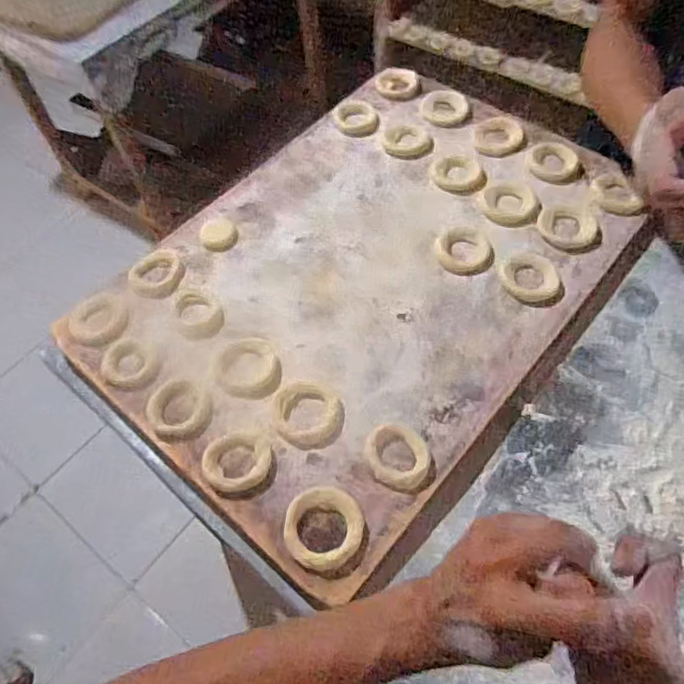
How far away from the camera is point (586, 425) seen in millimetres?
527

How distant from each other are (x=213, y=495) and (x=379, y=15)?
6.093ft

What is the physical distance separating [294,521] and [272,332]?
20.1cm

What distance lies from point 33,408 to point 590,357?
1.607 m

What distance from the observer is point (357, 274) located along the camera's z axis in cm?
61.5

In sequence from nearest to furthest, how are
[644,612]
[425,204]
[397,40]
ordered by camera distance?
[644,612]
[425,204]
[397,40]

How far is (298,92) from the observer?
2.071 metres

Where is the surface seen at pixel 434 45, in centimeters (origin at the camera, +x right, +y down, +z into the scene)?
(31.2, -99.5, 180.0)

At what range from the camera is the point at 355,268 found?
2.034 ft

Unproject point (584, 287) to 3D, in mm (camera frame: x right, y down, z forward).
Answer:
(266, -59, 587)

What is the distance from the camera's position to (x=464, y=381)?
536mm

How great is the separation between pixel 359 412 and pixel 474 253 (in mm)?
237

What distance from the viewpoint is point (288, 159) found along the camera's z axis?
0.721 m

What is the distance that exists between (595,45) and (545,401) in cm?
42.4

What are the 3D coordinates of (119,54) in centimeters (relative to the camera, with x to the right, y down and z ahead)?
(-55.7, -72.2, 134.5)

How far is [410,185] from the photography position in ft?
2.235

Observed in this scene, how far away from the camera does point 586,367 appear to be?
559 mm

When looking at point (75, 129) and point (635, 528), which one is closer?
point (635, 528)

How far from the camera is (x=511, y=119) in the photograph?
2.370ft

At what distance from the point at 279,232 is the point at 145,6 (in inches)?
46.35

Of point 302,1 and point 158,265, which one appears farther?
point 302,1

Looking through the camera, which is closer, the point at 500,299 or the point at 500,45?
the point at 500,299

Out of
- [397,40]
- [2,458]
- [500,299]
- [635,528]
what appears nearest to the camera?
[635,528]
